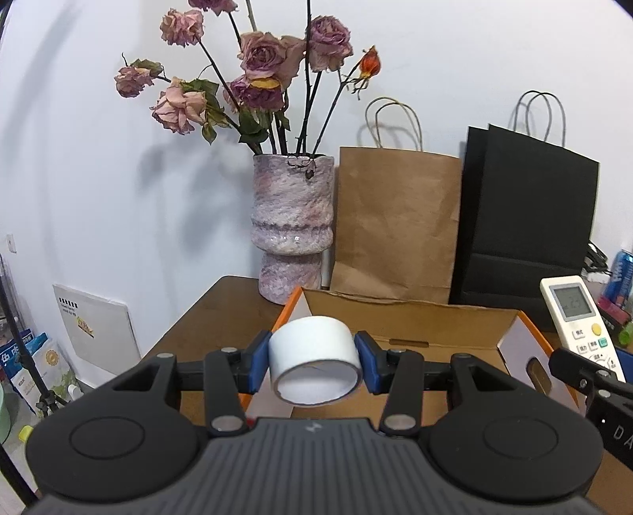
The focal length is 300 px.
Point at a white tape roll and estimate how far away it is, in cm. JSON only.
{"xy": [313, 355], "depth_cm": 11.5}
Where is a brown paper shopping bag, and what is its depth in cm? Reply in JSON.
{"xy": [398, 199], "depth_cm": 44.7}
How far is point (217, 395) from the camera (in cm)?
7.1
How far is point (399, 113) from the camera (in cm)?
45.2
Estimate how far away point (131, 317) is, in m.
0.73
